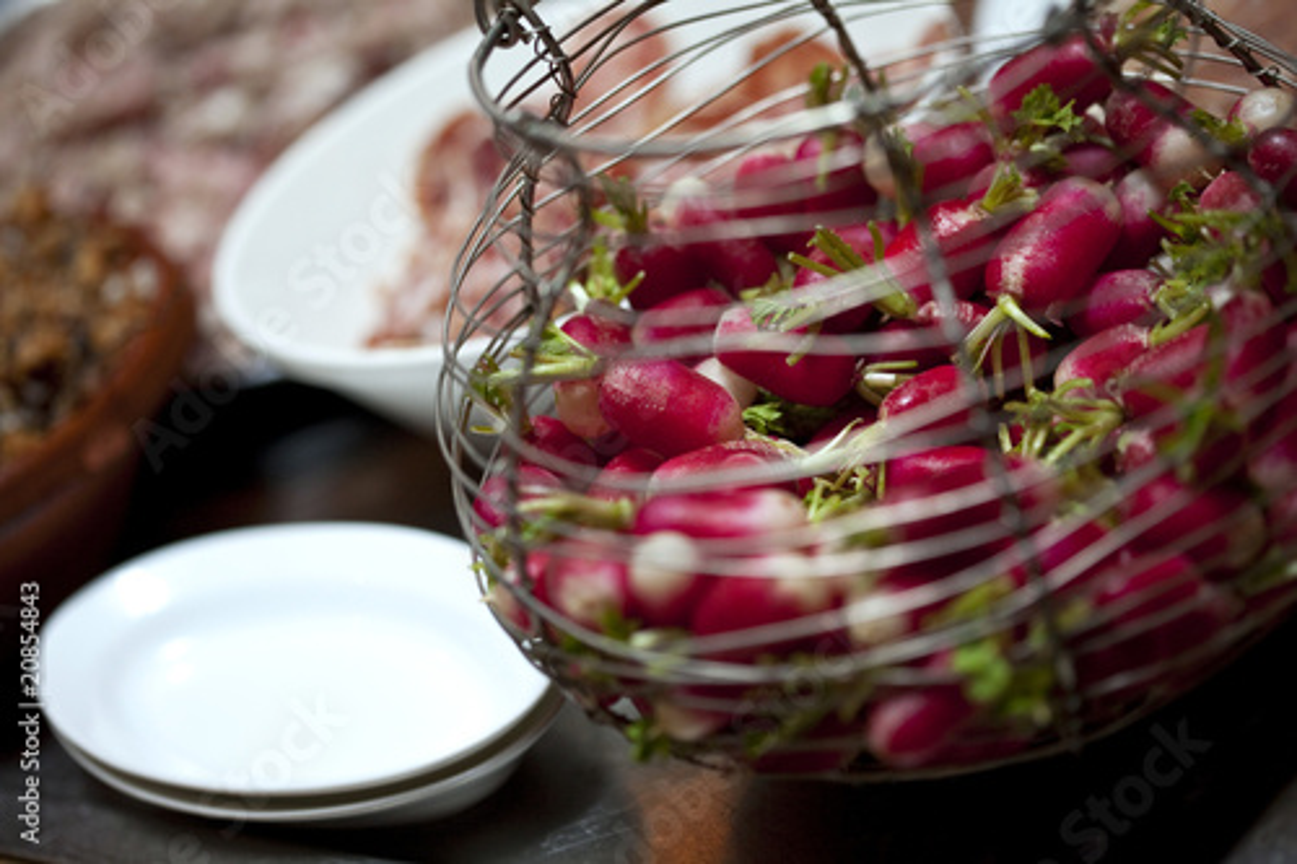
Range to the plate rim at pixel x=252, y=538 (cm)? Leave out the unit.

67.4

Along whichever side is longest, how long is the stacked white plate at pixel x=291, y=678 (cm)? Leave out the unit.

16.0

Which is farther away in this picture, the stacked white plate at pixel x=291, y=678 or the red radish at pixel x=722, y=512?

stacked white plate

Give an estimate of the overall length of the plate rim at pixel x=252, y=538. Give it in cm. Leave out the unit.

16.2

